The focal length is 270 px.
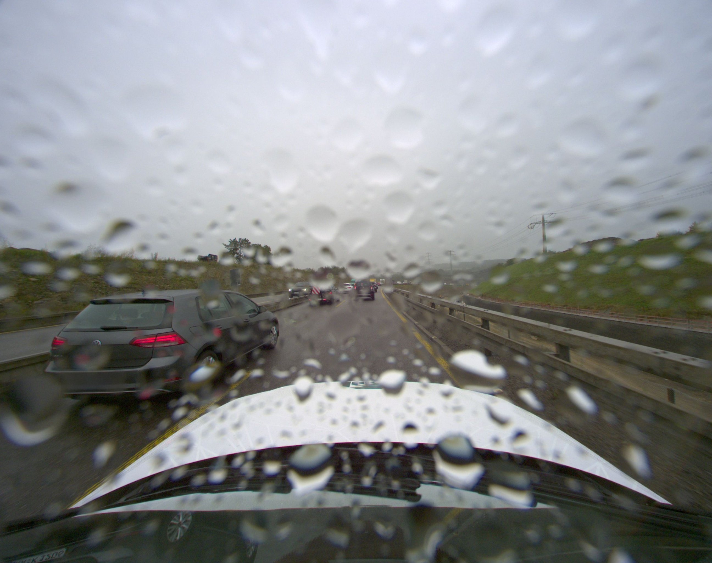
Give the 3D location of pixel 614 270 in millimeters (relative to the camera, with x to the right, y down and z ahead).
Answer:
(60829, -2297, 63996)

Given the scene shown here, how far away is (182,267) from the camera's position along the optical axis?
36.5 m

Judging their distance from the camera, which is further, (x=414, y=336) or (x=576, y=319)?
(x=576, y=319)

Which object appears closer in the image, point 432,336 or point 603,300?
point 432,336

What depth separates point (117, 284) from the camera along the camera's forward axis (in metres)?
22.6

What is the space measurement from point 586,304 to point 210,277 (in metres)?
73.5

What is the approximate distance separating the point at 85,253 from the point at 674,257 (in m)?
90.7

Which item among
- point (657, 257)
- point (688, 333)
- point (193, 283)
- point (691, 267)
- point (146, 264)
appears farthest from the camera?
point (657, 257)

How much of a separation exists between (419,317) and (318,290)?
826cm

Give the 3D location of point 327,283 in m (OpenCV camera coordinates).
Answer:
(-2.14, 0.22, 17.25)

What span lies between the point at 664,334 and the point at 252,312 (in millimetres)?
55546

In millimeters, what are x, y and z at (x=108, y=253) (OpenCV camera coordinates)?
(-24896, -2589, 26219)

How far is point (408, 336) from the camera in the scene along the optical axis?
7.37 m

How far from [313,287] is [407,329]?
9.96 metres

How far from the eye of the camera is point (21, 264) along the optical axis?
18.6 m

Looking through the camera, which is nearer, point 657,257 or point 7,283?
point 7,283

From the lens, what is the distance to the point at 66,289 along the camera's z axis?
18.4 metres

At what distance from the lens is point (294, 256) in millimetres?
16830

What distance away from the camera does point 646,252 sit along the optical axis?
214 ft

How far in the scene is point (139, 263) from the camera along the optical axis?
26.4m

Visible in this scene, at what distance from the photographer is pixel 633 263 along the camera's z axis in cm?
6035

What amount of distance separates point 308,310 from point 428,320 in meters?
9.37

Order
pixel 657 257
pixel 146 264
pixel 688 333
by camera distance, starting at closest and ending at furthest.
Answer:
pixel 146 264, pixel 688 333, pixel 657 257
